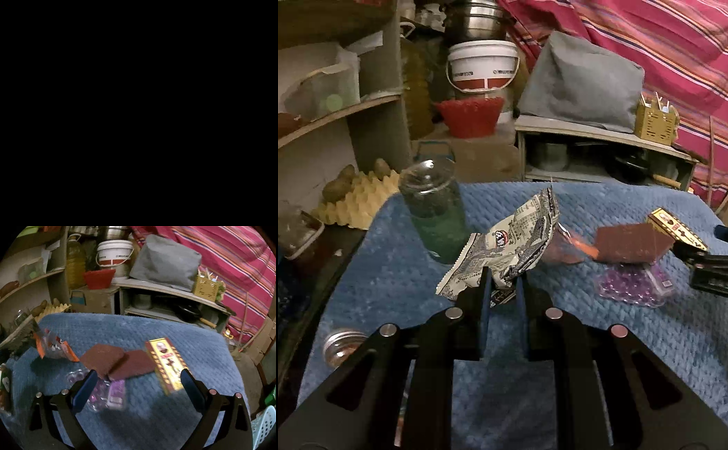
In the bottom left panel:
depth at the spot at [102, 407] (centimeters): 13.5
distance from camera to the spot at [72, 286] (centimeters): 59.8
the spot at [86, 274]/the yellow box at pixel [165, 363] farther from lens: spot at [86, 274]
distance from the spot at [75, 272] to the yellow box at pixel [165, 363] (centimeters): 85.6
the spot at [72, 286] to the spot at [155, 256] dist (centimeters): 62.0
